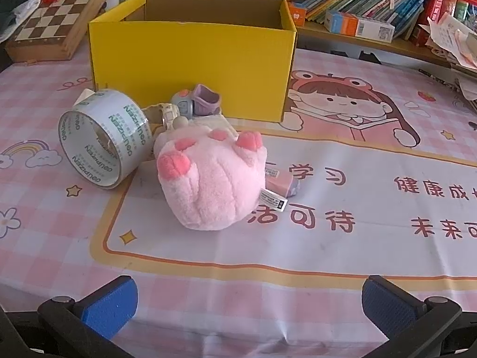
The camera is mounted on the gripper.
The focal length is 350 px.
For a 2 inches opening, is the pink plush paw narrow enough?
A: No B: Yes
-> A
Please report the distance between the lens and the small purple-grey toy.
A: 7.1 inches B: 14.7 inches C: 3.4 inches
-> B
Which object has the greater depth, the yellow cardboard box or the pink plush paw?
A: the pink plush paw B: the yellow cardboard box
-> B
